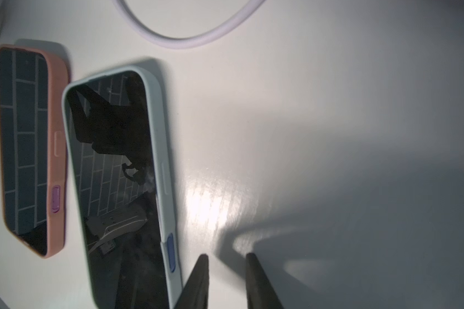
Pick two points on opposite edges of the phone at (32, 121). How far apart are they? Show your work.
Real span ≈ 14.6 cm
Opposite edges: (32, 48), (32, 250)
Span in the image = 250 - 48 = 202 px
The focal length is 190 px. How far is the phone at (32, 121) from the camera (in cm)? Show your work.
Distance from the camera = focal length · real span / span in the image = 190 · 14.6 / 202 = 13.7 cm
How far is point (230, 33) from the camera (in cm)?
8.7
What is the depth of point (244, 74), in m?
0.086
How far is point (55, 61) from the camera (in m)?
0.119
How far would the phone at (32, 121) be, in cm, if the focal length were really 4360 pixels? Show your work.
Distance from the camera = focal length · real span / span in the image = 4360 · 14.6 / 202 = 315.1 cm
